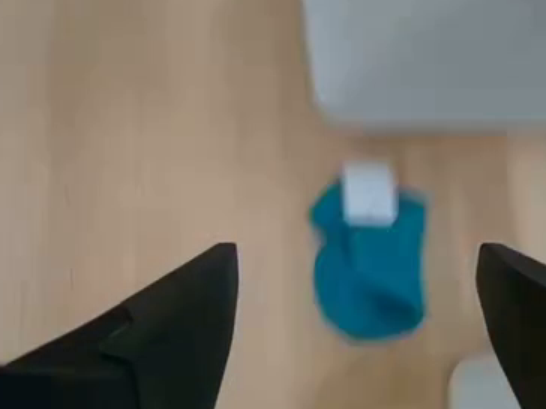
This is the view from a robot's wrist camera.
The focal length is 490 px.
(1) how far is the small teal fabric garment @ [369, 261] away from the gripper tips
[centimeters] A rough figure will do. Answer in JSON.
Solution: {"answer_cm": 21}
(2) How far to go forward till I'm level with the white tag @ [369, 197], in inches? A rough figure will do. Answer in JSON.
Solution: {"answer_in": 9}
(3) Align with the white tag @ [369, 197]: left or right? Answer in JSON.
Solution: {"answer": "right"}
